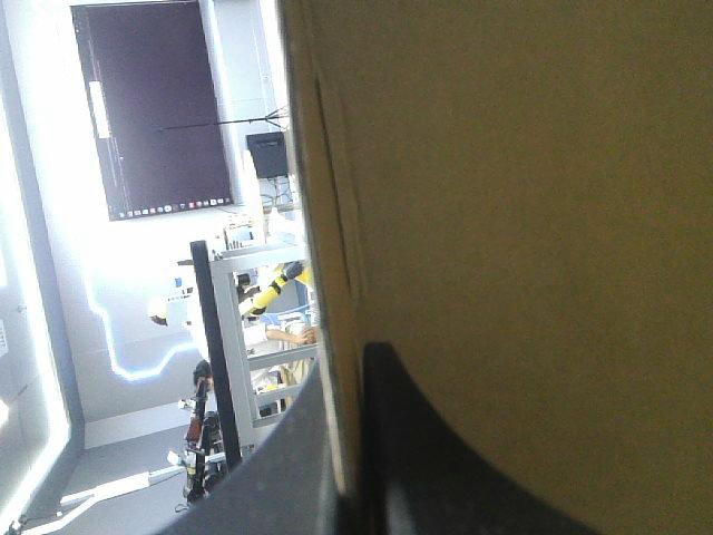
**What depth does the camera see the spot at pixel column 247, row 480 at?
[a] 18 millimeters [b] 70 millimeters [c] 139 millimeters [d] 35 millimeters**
b

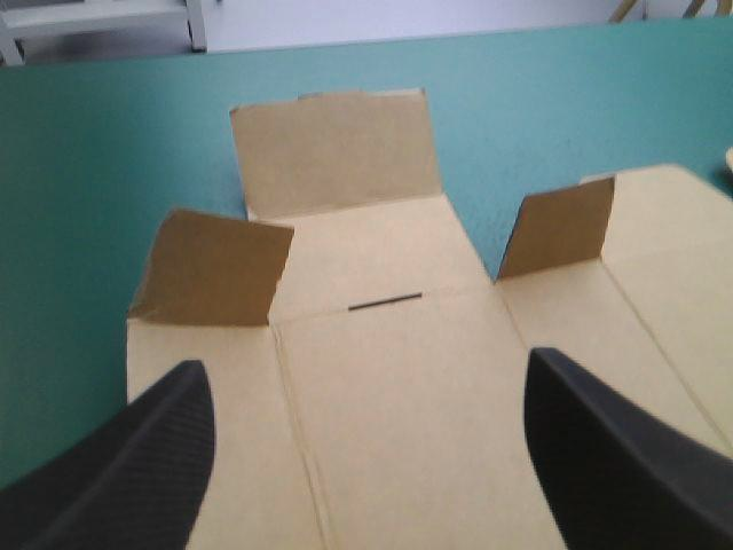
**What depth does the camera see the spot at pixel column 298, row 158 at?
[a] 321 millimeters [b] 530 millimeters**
b

